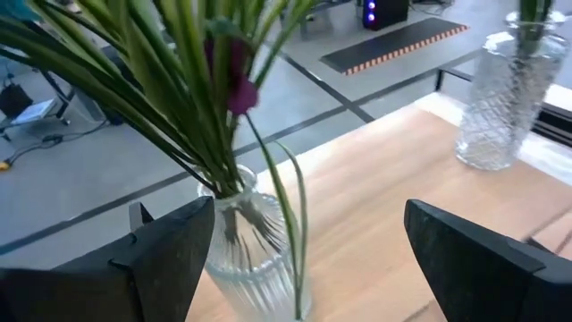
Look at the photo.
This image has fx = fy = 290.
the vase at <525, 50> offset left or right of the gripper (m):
right 0.17
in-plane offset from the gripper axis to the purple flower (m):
left 0.03 / up 0.04
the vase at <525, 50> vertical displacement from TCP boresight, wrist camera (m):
up 0.06
